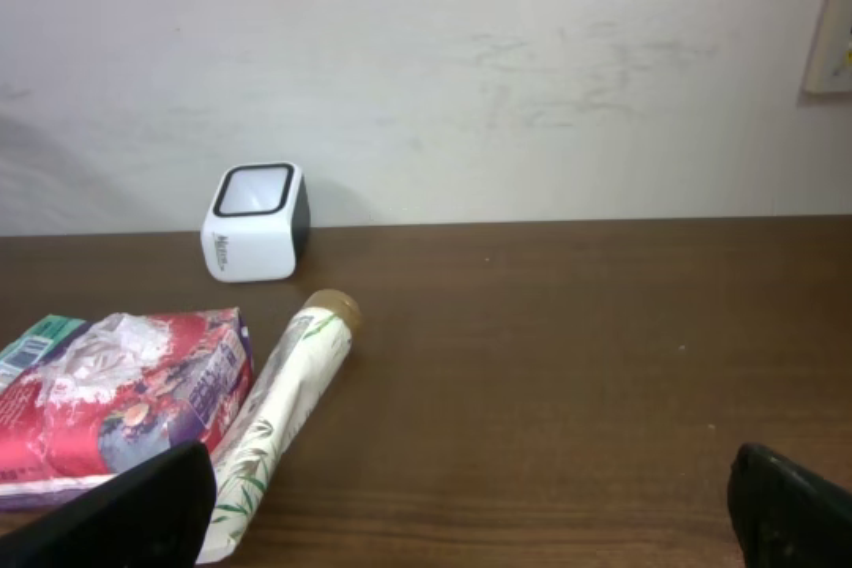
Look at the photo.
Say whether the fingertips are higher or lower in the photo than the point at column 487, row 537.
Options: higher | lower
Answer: higher
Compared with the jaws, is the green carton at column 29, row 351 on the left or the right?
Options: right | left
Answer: left
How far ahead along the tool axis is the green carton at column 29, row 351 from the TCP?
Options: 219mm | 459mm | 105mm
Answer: 219mm
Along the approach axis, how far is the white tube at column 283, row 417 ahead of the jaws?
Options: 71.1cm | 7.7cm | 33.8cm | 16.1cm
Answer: 16.1cm
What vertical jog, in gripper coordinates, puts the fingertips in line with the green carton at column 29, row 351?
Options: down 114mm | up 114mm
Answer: down 114mm
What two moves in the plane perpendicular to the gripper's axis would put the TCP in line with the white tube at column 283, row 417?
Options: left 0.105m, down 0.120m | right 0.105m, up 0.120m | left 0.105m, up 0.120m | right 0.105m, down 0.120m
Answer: left 0.105m, down 0.120m
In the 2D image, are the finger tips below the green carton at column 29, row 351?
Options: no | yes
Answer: yes
